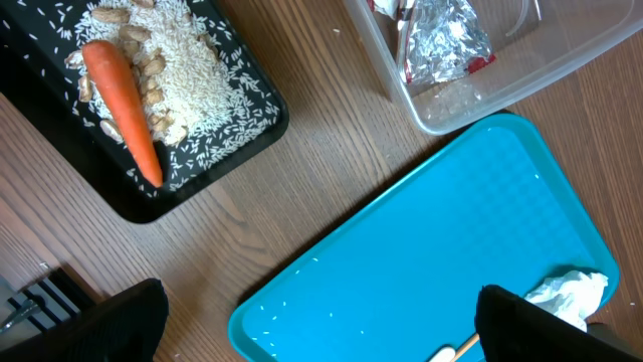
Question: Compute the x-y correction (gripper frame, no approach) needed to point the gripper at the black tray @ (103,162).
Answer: 211 millimeters to the left, 48 millimeters down

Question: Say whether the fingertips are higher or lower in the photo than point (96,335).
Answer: higher

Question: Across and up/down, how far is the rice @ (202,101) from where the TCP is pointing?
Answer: 113 millimeters to the left, 6 millimeters up

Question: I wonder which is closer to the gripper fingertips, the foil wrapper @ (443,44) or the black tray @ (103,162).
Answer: the foil wrapper

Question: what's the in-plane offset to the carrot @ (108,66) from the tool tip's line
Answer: 173 millimeters to the left, 41 millimeters up

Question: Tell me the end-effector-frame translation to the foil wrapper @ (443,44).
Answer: 105 millimeters to the right, 55 millimeters up, 236 millimeters forward

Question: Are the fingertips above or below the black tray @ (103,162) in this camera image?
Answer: below

